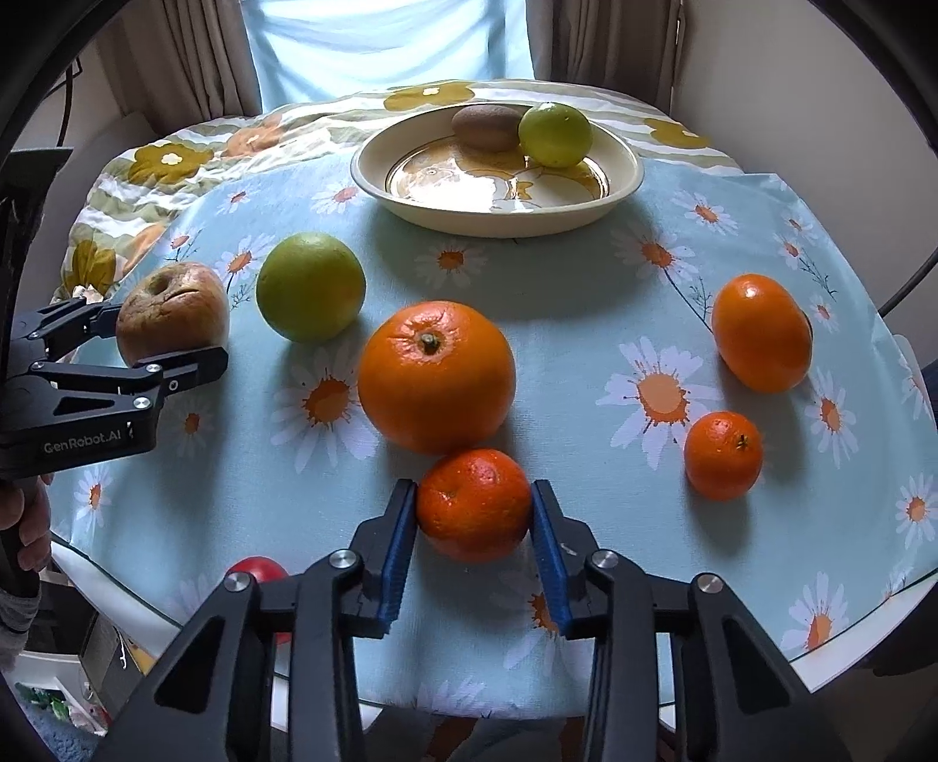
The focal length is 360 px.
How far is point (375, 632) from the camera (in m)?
0.07
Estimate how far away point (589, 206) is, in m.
0.16
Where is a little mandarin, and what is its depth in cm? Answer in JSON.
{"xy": [724, 455], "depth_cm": 10.7}
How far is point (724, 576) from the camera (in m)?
0.11
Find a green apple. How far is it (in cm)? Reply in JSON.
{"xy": [311, 286], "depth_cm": 13.4}
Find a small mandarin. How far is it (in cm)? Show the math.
Location: (473, 504)
Edge pixels: (417, 510), (531, 501)
Size in pixels = sqrt((531 - 417)**2 + (510 - 501)**2) = 114 px
Actual size ~ 3.5 cm
Depth = focal length * actual size / size in pixels = 360 * 3.5 / 114 = 11.1 cm
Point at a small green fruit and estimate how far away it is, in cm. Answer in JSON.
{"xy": [556, 133], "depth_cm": 18.8}
